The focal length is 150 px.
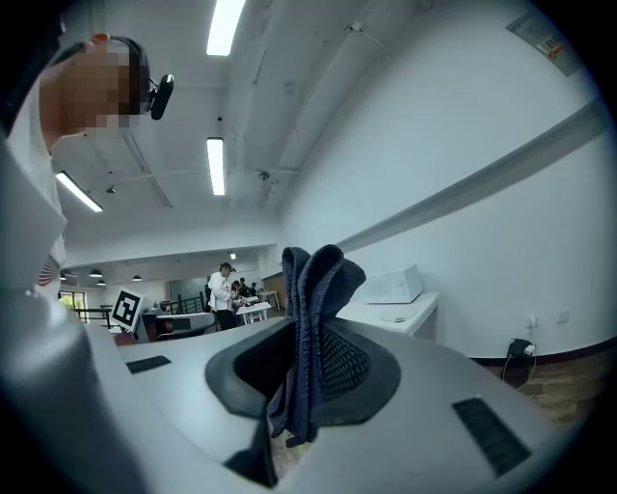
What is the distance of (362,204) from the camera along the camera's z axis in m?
1.520

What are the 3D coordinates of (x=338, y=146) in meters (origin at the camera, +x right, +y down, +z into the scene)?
(0.451, -1.312, 1.711)

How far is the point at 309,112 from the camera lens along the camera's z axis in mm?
1588

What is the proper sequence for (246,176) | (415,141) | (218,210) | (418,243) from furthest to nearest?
1. (218,210)
2. (246,176)
3. (418,243)
4. (415,141)

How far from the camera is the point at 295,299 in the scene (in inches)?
3.94

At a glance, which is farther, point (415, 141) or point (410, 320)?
point (415, 141)

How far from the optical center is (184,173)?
2.294m

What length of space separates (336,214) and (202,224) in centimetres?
344.0

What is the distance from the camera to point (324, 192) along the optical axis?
2133 mm

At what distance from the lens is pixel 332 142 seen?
1.813 metres

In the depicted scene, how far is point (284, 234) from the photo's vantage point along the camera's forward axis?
3.983 m

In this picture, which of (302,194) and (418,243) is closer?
(418,243)

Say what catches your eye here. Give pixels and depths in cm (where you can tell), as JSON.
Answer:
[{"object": "dark blue cloth", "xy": [311, 327], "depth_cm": 9.2}, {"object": "glass turntable plate", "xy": [399, 317]}]

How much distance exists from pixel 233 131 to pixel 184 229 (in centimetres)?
280.9

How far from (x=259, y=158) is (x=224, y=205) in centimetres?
192.6

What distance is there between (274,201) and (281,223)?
68.0 cm

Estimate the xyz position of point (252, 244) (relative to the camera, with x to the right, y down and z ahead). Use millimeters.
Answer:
(-1441, 22, 3795)

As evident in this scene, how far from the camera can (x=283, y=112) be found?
1.689 m
